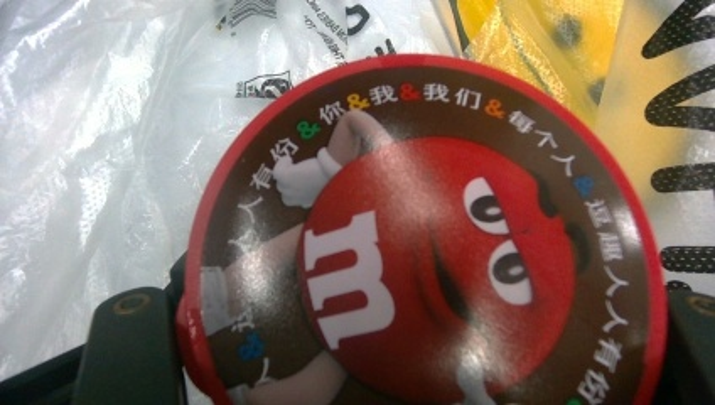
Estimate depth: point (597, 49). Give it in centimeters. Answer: 11.5 centimeters.
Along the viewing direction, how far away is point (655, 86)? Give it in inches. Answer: 3.6 inches.
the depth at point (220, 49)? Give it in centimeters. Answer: 13.8 centimeters.
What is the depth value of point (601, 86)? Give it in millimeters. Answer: 111 millimeters.
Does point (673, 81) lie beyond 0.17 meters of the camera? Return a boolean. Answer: False
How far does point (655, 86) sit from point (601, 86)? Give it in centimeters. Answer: 2.0 centimeters.
